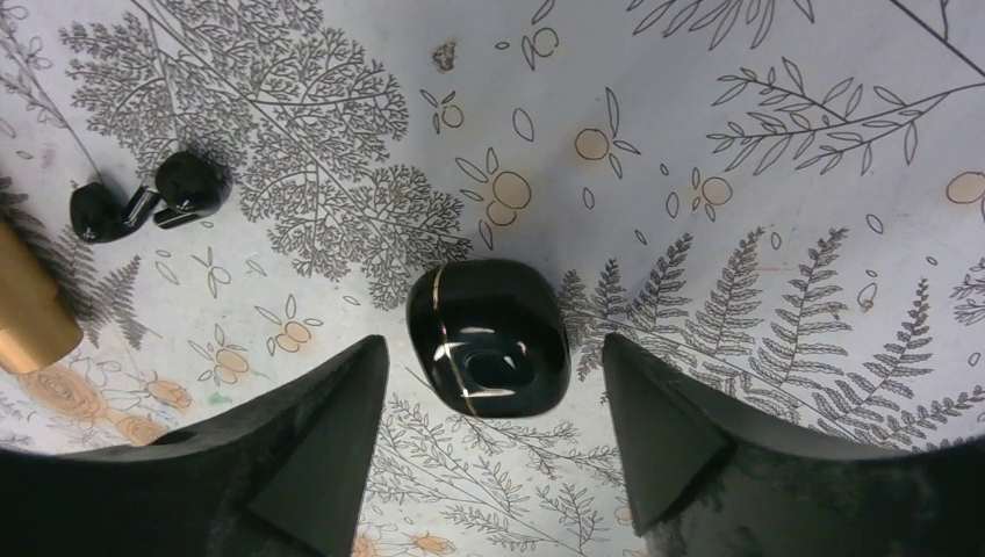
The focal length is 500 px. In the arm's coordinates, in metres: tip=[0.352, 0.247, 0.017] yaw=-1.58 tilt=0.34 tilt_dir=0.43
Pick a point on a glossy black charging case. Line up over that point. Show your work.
Glossy black charging case: pixel (483, 312)
Going straight down, the gripper lands at: (494, 345)
Offset right in the image: about -0.001 m
Offset up in the image: about 0.018 m
Image right, in the arm's axes = (cos(yaw), sin(yaw)) = (cos(-1.58), sin(-1.58)) = (-0.009, -1.000)
Image up, in the arm's axes = (-sin(yaw), cos(yaw)) = (1.000, -0.009)
Move = offset right * image right + offset up * image up = -0.001 * (-0.009, -1.000) + 0.018 * (1.000, -0.009) = (0.018, 0.001) m
Goal = tip + move = (0.352, 0.247) + (0.018, 0.001) = (0.370, 0.248) m
Length of the move = sqrt(0.018^2 + 0.001^2) = 0.018 m
Lined up before the move (within 0.02 m)? 0.018 < 0.02, so yes
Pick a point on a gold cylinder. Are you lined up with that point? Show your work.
Gold cylinder: pixel (38, 327)
Going straight down, the gripper lands at: (494, 345)
Offset right in the image: about -0.157 m
Offset up in the image: about -0.006 m, ignoring height (the point only appears above the landing spot because of the viewpoint)
Image right, in the arm's axes = (cos(yaw), sin(yaw)) = (cos(-1.58), sin(-1.58)) = (-0.009, -1.000)
Image up, in the arm's axes = (-sin(yaw), cos(yaw)) = (1.000, -0.009)
Move = offset right * image right + offset up * image up = -0.157 * (-0.009, -1.000) + (-0.006) * (1.000, -0.009) = (-0.005, 0.157) m
Goal = tip + move = (0.352, 0.247) + (-0.005, 0.157) = (0.347, 0.404) m
Length of the move = sqrt((-0.005)^2 + 0.157^2) = 0.157 m
Lined up (within 0.02 m)? 0.157 >= 0.02, so no
